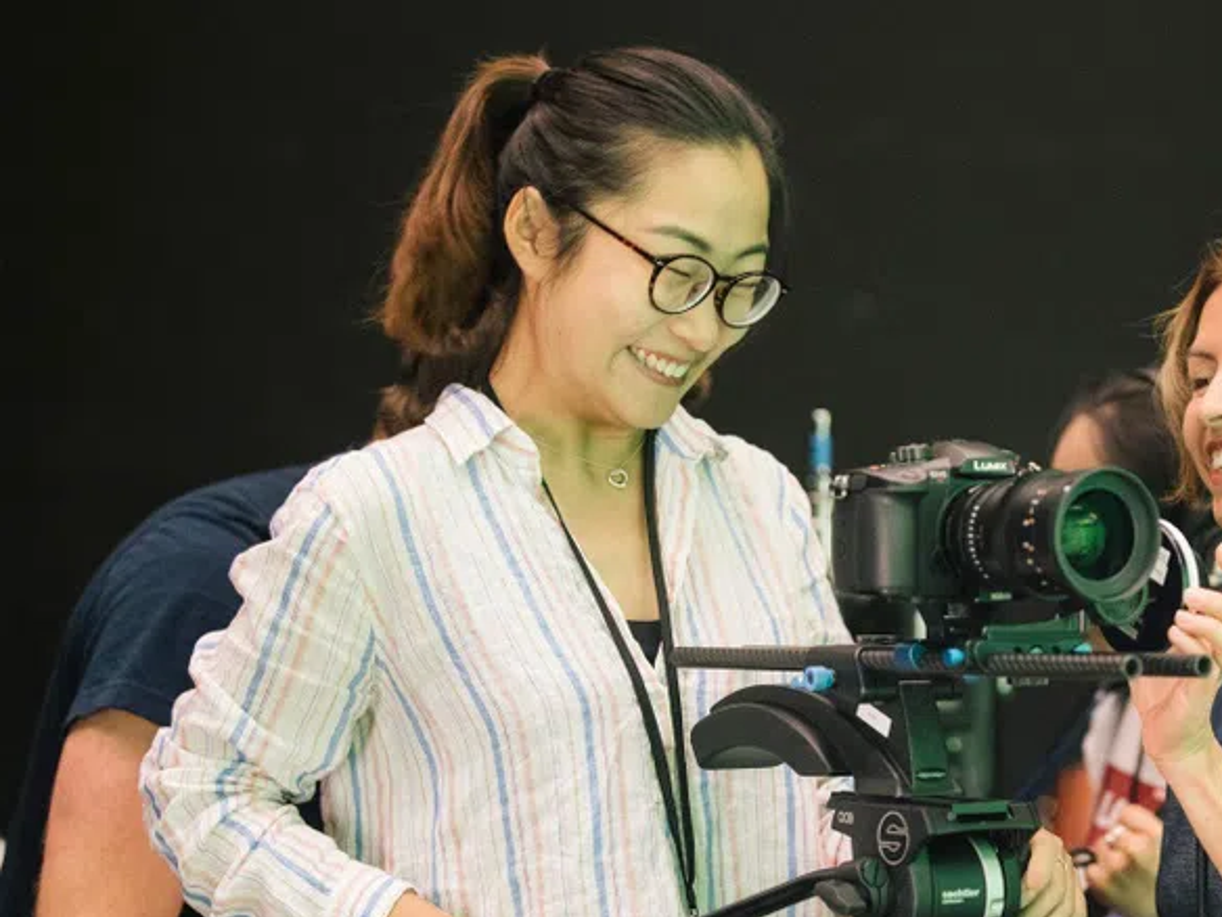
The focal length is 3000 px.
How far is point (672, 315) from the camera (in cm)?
202.5
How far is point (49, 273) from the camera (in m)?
2.94
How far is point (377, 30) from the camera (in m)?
3.07
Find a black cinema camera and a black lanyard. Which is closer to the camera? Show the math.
Black cinema camera: at (992, 537), depth: about 177.1 cm
Black lanyard: at (647, 706), depth: about 198.5 cm
Depths: 177.1 < 198.5
Answer: black cinema camera
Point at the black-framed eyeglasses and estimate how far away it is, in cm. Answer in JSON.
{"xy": [702, 283], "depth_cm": 203.4}
